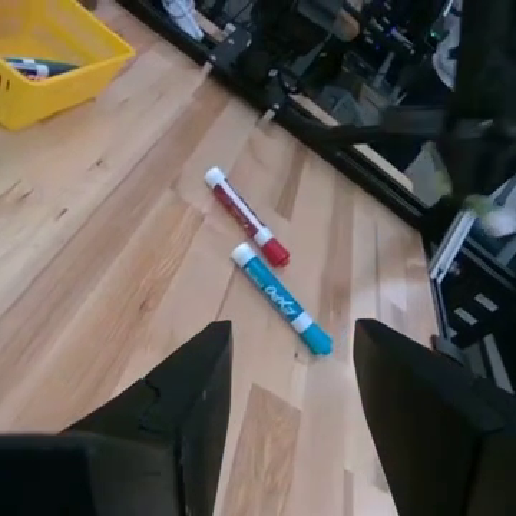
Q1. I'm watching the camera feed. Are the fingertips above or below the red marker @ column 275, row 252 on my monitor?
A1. below

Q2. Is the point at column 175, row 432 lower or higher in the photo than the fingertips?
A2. lower

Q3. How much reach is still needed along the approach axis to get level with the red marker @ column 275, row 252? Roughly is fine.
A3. roughly 13 inches

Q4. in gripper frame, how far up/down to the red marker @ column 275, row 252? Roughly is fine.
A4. 4 inches down

